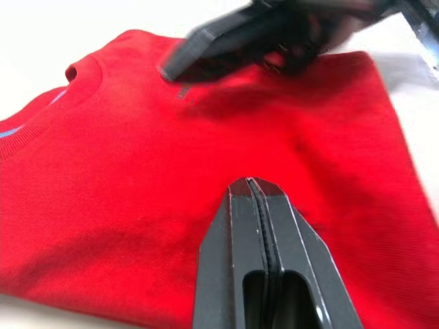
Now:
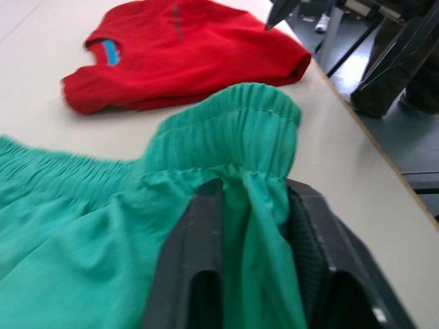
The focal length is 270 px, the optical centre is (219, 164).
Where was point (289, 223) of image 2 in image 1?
on the gripper
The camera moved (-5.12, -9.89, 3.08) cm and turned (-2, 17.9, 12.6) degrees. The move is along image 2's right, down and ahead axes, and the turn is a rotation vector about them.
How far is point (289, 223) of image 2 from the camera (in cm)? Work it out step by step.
In image 1: it moves with the camera, so can't triangulate
Depth ≈ 7.6 cm
